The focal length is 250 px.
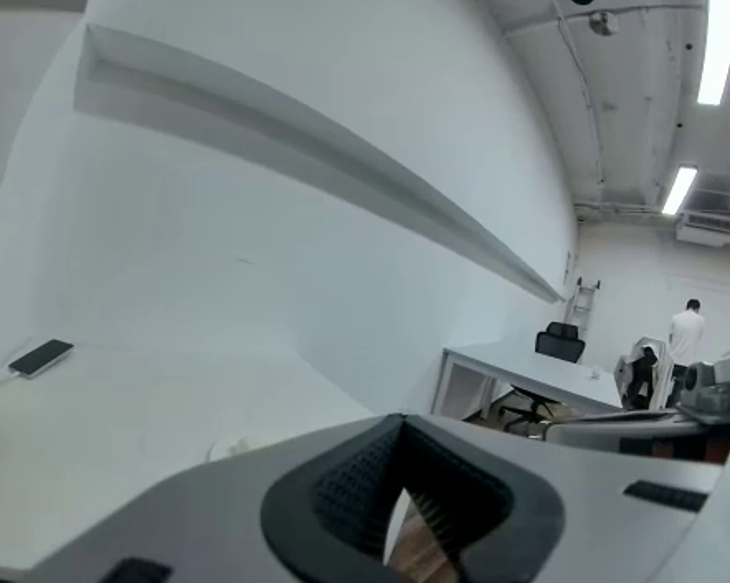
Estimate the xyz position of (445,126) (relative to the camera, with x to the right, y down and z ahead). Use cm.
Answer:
(31.6, -69.8, 89.4)

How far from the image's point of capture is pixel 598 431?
0.104 meters

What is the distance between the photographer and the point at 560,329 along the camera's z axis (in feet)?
6.825

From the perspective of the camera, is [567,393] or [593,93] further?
[593,93]

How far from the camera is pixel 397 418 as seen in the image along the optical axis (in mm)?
102

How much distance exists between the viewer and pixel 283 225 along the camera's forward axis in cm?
74.3

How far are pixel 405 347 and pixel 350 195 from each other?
0.748 metres

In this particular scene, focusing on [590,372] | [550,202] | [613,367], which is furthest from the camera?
[613,367]

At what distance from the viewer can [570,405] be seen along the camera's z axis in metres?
0.856

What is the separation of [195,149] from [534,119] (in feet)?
7.861

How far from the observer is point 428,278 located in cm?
122.0

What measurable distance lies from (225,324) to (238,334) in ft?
0.164

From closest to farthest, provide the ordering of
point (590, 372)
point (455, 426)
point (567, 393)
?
point (455, 426) < point (567, 393) < point (590, 372)

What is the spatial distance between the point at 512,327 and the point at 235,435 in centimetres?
247.3

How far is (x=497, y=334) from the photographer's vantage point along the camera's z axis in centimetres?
195.2

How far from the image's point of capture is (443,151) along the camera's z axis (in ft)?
2.977

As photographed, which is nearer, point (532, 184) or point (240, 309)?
point (240, 309)

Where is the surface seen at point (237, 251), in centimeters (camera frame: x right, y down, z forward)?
(-36.1, -11.0, 67.3)

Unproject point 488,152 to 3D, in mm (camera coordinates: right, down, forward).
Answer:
(642, -758, 1135)

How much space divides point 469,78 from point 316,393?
59.72 inches

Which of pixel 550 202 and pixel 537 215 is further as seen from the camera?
pixel 550 202

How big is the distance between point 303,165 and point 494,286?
1591 millimetres

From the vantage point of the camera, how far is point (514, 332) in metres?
2.241
